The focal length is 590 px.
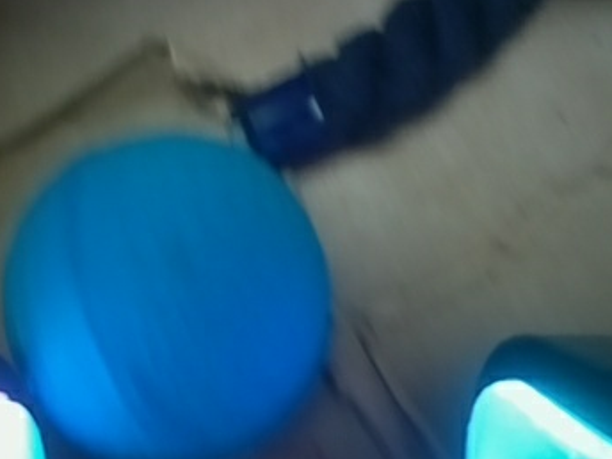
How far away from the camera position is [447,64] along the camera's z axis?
10.7 centimetres

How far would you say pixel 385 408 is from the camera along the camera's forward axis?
0.366ft

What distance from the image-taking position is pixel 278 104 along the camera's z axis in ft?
0.332

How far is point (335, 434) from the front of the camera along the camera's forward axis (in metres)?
0.110
